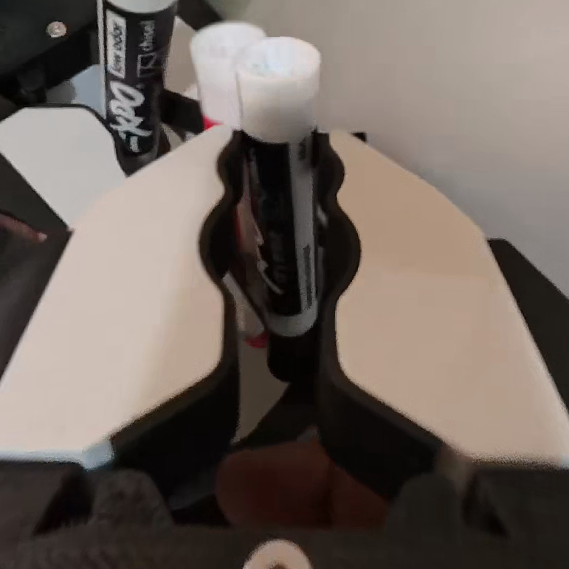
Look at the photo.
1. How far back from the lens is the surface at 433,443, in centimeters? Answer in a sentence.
That's 7.1 centimeters.
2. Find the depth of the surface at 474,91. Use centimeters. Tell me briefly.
19.8 centimeters from the camera.
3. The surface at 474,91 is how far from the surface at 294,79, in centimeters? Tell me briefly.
10.9 centimeters
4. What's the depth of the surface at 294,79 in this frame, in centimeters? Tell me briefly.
11.4 centimeters from the camera.
